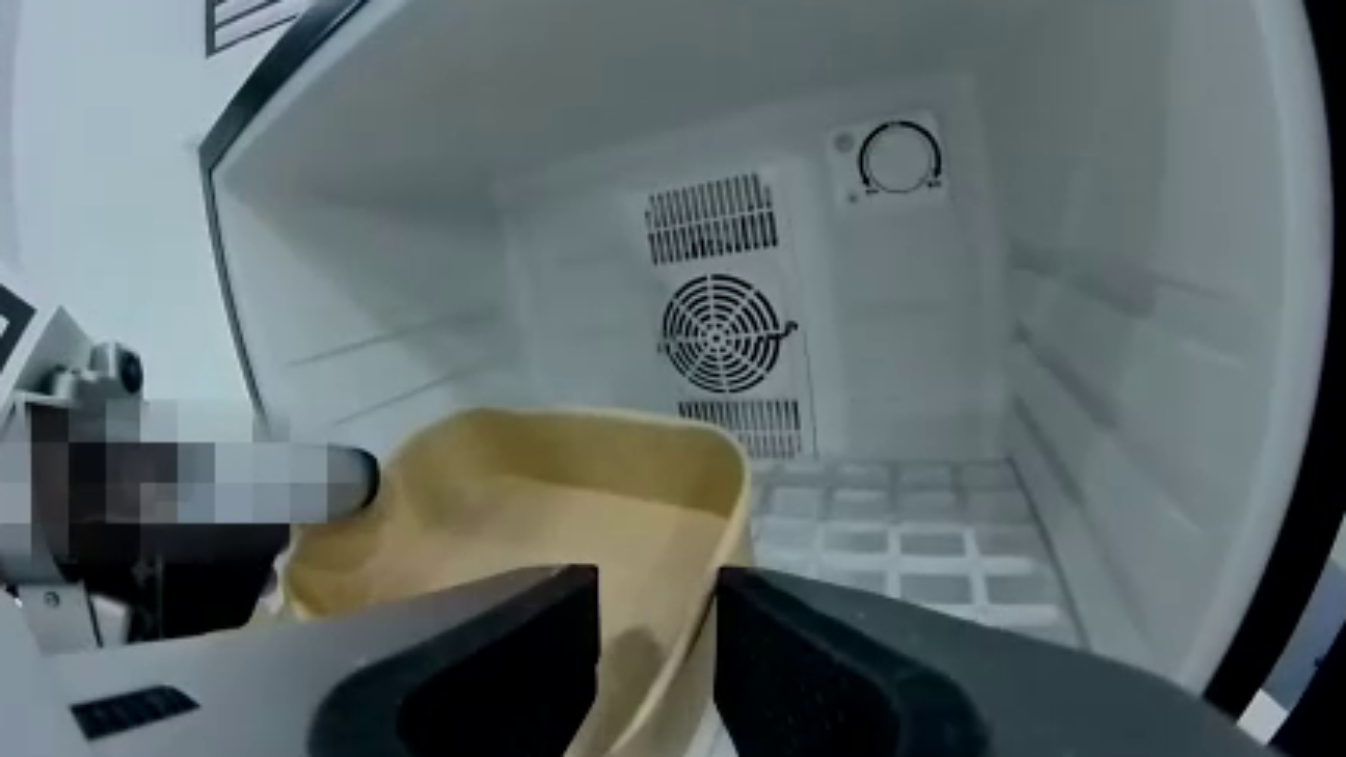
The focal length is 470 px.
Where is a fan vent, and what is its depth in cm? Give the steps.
Pixel: (721, 325)
Edge pixels: (679, 291), (765, 377)
Size in the image = √((765 − 679)² + (377 − 291)²) = 122 px
Real size ≈ 8.0 cm
Depth = focal length × real size ÷ size in the image = 470 × 8.0 ÷ 122 = 30.8 cm
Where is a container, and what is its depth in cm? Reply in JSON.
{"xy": [543, 496], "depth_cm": 17.9}
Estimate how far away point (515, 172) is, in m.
0.335
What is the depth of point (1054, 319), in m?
0.159
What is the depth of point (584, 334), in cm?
36.6
